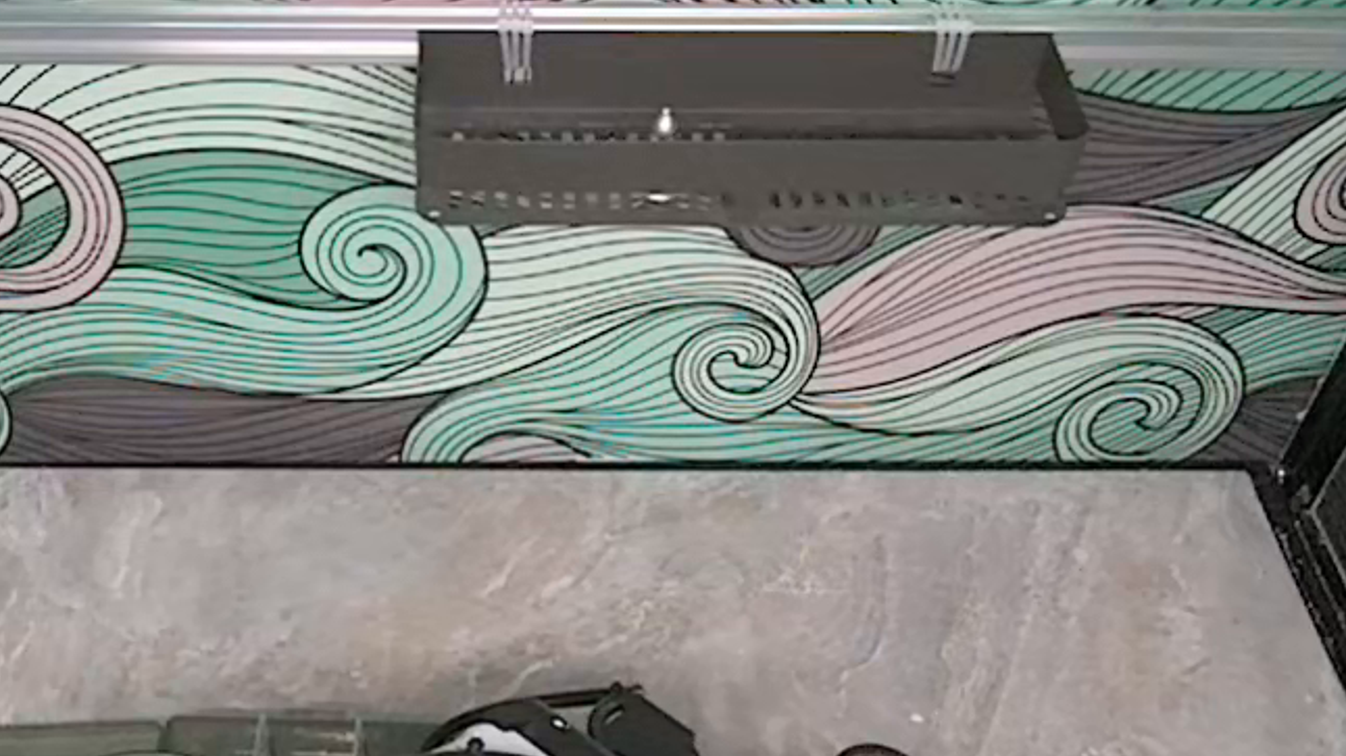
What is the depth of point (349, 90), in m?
1.031
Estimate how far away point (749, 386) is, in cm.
122.6
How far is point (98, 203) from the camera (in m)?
1.091
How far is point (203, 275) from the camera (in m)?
1.149
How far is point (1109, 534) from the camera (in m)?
1.200
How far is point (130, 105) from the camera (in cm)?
102.8
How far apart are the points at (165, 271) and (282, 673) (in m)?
0.320
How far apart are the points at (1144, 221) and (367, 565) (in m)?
0.631
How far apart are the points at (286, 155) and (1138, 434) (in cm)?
72.9
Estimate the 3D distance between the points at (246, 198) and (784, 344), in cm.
42.7
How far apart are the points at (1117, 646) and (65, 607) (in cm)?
79.2
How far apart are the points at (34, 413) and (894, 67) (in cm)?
71.7
